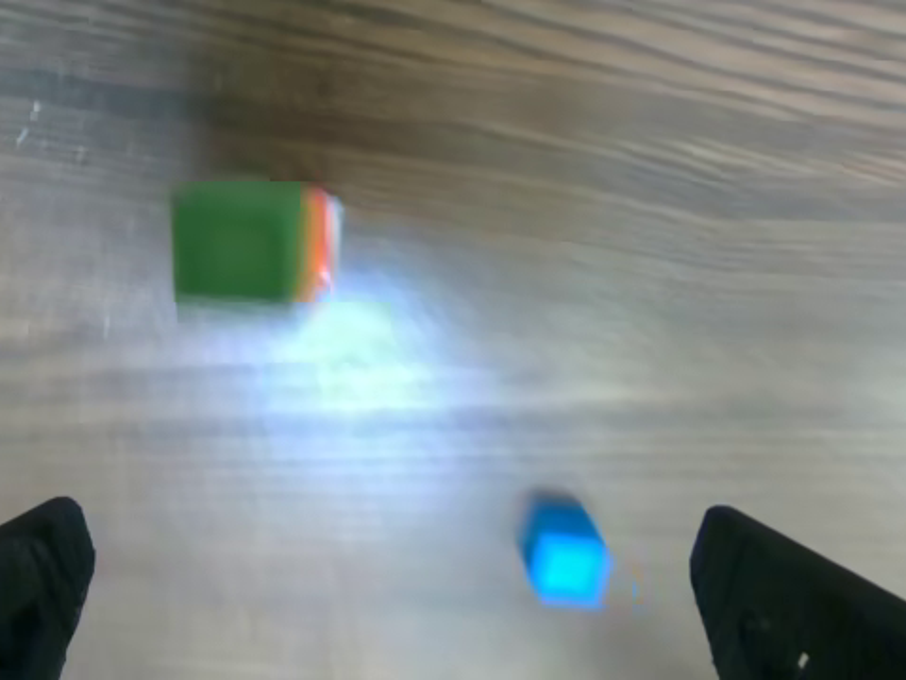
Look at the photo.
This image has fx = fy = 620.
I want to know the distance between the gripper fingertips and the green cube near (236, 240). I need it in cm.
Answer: Roughly 7.2cm.
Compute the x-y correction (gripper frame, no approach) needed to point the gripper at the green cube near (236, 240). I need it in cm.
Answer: Left: 3.4cm; up: 3.0cm.
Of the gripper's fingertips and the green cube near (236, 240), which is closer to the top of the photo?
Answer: The green cube near (236, 240).
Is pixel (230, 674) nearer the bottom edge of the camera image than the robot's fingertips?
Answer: Yes.
